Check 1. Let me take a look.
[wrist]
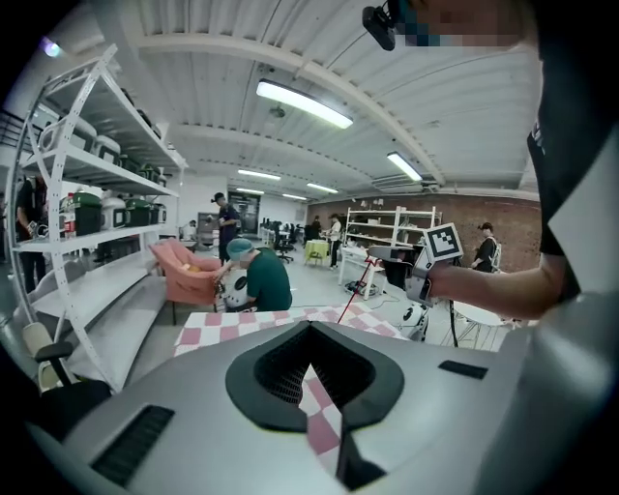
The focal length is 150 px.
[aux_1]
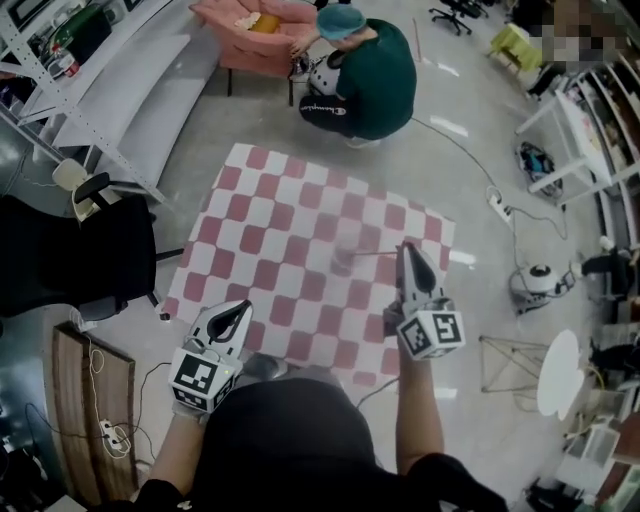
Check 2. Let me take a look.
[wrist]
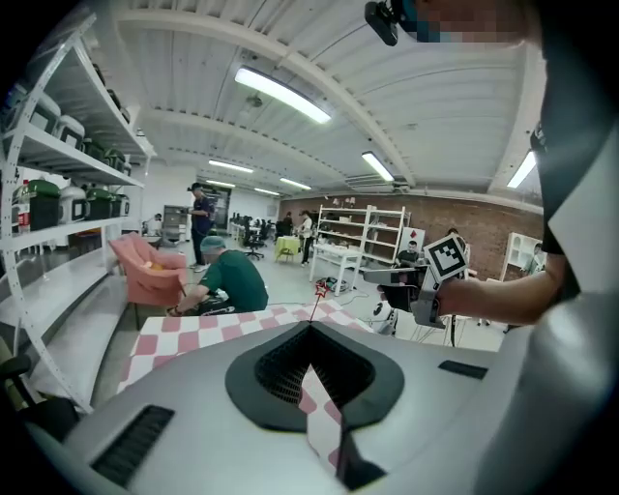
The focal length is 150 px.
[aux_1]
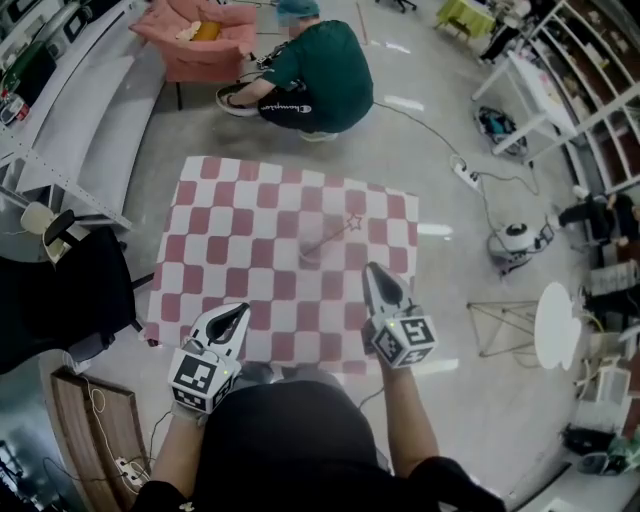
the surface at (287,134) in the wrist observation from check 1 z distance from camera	2.50 meters
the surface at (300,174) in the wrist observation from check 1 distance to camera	4.85 meters
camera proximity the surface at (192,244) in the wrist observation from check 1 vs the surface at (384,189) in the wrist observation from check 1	the surface at (192,244) in the wrist observation from check 1
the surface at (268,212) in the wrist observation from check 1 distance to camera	5.31 meters
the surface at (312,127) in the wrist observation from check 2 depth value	2.20 meters
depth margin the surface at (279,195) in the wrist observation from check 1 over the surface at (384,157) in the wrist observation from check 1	2.59 meters
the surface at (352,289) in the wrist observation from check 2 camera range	2.92 meters
